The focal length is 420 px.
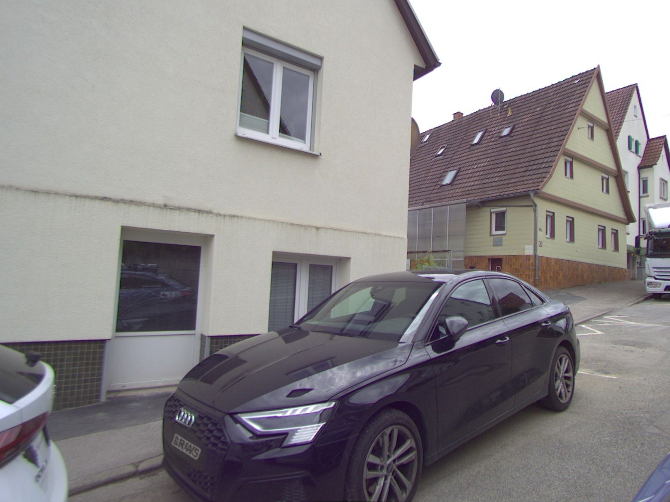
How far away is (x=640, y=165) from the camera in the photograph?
94.9ft

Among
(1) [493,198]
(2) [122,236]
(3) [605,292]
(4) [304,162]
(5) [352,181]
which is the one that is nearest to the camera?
(2) [122,236]

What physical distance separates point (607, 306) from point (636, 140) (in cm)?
2347

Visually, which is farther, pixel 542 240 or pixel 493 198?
pixel 493 198

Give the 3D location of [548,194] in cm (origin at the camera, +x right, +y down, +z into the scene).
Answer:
(923, -235, 1762)

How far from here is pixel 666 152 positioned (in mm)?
29688

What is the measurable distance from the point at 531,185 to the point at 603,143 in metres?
6.52

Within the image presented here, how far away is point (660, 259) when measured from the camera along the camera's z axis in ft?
46.3

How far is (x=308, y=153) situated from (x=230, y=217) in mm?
1498

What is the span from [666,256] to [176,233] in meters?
16.0

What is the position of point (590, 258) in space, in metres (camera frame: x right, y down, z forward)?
(12.35, 0.34, 19.71)

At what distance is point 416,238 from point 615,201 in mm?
10770

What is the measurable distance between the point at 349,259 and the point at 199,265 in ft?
7.04

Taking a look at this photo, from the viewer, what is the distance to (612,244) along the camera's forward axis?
21115mm

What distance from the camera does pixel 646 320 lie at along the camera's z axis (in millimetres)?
9522

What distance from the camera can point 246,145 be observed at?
542cm

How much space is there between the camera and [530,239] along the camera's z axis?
18.0m

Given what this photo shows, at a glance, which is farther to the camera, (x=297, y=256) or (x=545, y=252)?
(x=545, y=252)

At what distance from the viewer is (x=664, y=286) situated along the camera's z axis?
14.0 meters

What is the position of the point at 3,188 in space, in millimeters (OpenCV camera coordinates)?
(-3184, -580, 4109)

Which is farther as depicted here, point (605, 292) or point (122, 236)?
point (605, 292)

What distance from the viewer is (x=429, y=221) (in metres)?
20.3

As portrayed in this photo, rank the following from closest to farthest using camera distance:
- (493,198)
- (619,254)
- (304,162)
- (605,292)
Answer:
(304,162) < (605,292) < (493,198) < (619,254)
